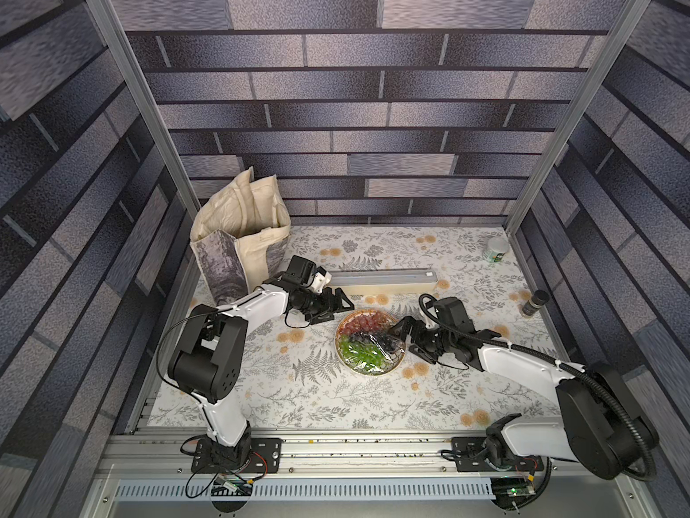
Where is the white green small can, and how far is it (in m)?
(497, 247), 1.085 m
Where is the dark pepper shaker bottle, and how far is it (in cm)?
(541, 296), 91.8 cm
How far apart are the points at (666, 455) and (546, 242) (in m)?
0.607
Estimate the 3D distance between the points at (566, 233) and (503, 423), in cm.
61.9
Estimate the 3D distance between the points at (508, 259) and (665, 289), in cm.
47.7
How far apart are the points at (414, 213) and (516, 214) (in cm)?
37.6
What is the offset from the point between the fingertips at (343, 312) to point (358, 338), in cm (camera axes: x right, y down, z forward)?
4.1, 6.8, -1.5
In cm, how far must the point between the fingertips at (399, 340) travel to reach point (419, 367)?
9.6
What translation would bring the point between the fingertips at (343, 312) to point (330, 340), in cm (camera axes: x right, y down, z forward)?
-3.9, 8.6, 3.0
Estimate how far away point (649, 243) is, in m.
0.703
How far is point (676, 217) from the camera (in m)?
0.644
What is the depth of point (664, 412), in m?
0.674
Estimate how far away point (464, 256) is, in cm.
115.1
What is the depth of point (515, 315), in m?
0.996
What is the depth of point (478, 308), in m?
1.012
